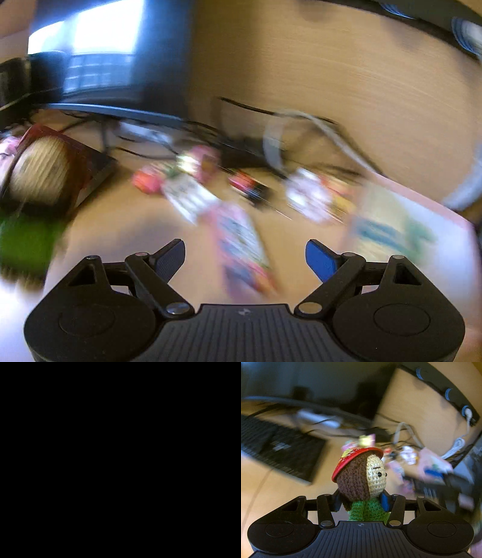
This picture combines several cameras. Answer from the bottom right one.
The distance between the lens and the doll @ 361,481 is 10.9 centimetres.
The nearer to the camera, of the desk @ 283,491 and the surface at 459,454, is the desk @ 283,491.
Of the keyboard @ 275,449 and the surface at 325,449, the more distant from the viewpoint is the surface at 325,449.
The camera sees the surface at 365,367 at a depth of 21.8 centimetres.
